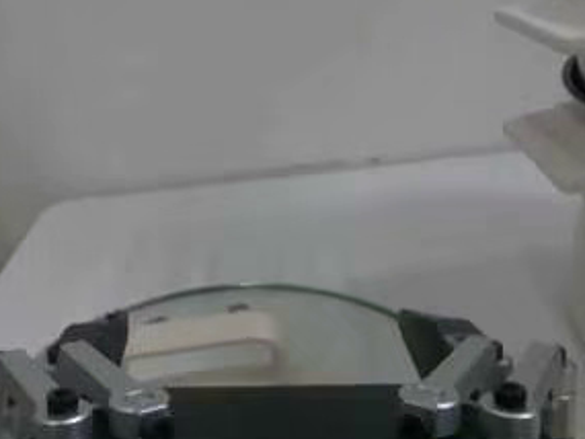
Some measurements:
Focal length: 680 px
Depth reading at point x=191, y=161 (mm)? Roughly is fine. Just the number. 657
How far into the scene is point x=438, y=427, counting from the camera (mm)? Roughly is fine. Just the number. 157
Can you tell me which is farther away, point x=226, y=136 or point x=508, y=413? point x=226, y=136
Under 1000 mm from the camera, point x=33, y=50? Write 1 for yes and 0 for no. 1
